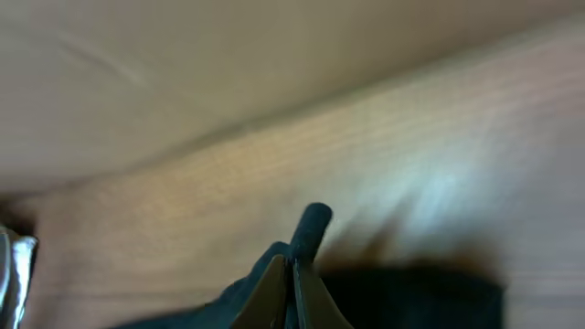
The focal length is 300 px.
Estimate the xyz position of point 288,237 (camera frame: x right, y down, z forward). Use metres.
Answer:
(-0.001, 0.070, 0.281)

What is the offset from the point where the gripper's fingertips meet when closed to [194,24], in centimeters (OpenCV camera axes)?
(-5.5, -11.6, 7.7)

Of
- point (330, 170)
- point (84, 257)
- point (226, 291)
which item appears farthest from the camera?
point (84, 257)

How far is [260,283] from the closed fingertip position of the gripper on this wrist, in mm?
24

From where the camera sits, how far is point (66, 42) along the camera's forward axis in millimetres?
170

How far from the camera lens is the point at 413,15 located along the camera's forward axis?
0.619ft

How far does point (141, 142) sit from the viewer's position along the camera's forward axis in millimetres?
328

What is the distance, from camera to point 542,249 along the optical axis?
0.637 ft

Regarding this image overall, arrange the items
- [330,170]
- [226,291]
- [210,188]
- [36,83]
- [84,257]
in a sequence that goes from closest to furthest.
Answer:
[36,83]
[330,170]
[226,291]
[210,188]
[84,257]

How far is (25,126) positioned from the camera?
25.7 cm

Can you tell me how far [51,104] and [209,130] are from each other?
5.37 inches

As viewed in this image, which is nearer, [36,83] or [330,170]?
[36,83]

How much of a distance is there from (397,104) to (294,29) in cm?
12.0

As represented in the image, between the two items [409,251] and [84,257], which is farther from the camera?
[84,257]

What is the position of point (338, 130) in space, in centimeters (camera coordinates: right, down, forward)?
(4.6, -3.1, 28.0)

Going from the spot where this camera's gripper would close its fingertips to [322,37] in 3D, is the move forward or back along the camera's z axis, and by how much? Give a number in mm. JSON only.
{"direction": "forward", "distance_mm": 105}

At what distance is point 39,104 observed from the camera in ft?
0.749

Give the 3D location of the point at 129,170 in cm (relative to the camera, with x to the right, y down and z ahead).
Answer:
(-22.6, 1.0, 41.6)

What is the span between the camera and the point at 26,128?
26.2 centimetres

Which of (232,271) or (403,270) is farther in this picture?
(232,271)

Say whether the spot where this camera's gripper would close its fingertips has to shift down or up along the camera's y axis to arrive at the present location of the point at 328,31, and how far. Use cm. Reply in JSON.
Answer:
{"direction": "up", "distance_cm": 12.2}

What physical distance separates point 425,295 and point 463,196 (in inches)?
3.12

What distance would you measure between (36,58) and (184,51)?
3.42 inches

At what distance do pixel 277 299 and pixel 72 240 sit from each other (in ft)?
1.671

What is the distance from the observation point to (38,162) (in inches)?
13.59

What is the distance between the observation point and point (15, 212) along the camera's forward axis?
1.804 ft

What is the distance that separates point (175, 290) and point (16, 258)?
34.1 cm
